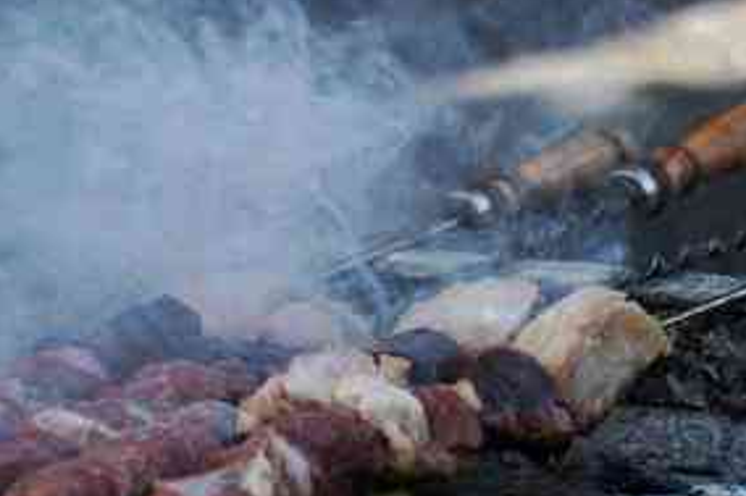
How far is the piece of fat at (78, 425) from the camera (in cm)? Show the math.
Edges: (37, 412), (108, 438)
True size: about 12.3 cm
Apparent size = sqrt((108 - 37)^2 + (438 - 412)^2) = 76 px
Focal length: about 2310 px
Distance = focal length * true size / apparent size = 2310 * 12.3 / 76 = 373.9 cm
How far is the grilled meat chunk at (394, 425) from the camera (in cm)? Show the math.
Edges: (357, 376), (435, 471)
True size: about 20.8 cm
Apparent size = sqrt((435 - 357)^2 + (471 - 376)^2) = 123 px
Distance = focal length * true size / apparent size = 2310 * 20.8 / 123 = 390.6 cm
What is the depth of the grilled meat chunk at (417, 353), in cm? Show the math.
Edges: (373, 351), (465, 351)
True size: about 16.9 cm
Apparent size = 465 - 373 = 92 px
Distance = focal length * true size / apparent size = 2310 * 16.9 / 92 = 424.3 cm
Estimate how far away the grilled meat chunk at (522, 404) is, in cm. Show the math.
Edges: (496, 347), (545, 450)
True size: about 20.3 cm
Apparent size = sqrt((545 - 496)^2 + (450 - 347)^2) = 114 px
Distance = focal length * true size / apparent size = 2310 * 20.3 / 114 = 411.3 cm
